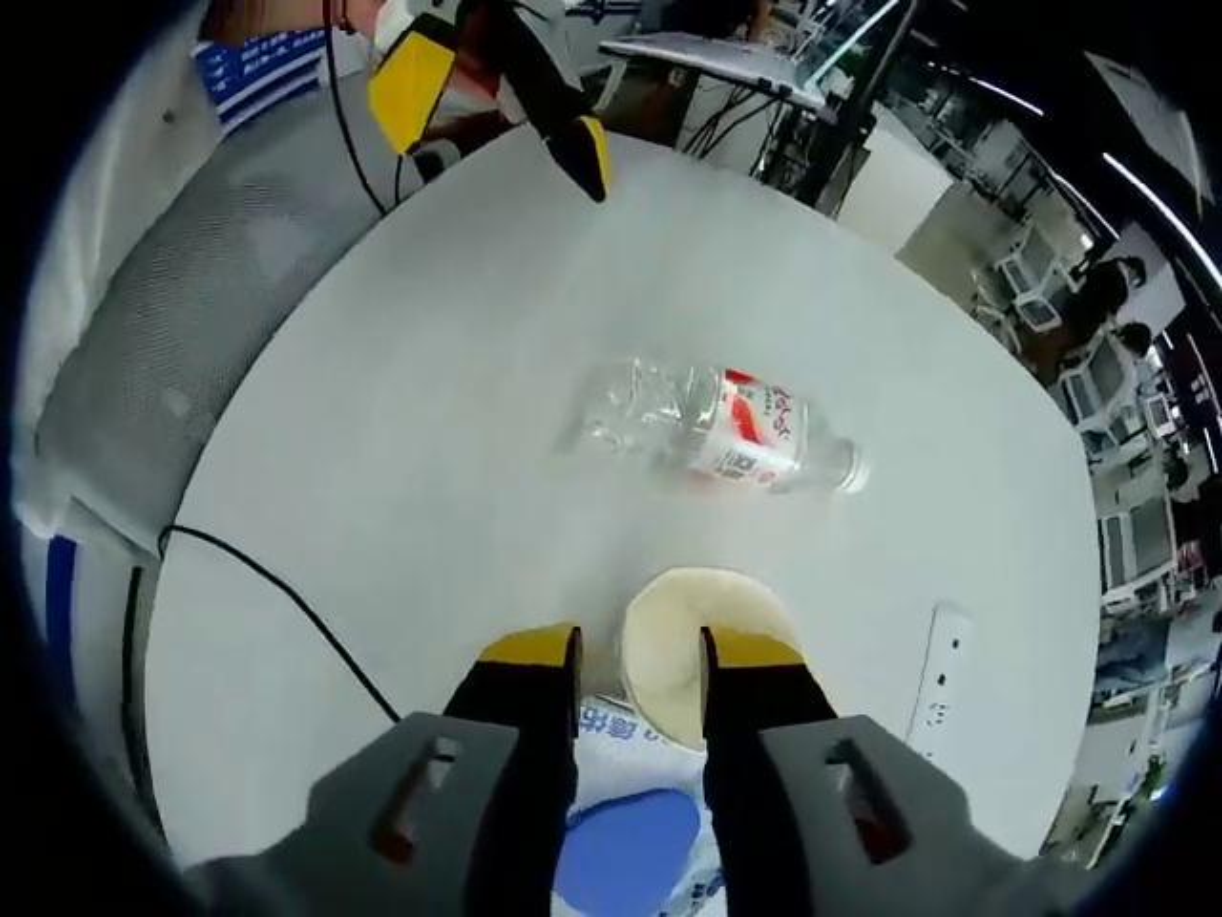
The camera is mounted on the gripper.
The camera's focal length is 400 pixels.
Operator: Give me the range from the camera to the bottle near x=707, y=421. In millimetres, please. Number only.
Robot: 194
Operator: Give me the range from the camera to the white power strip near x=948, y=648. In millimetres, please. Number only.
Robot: 214
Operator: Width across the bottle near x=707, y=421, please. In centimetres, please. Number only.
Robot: 5.9
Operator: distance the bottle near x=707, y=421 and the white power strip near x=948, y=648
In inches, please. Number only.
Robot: 10.8
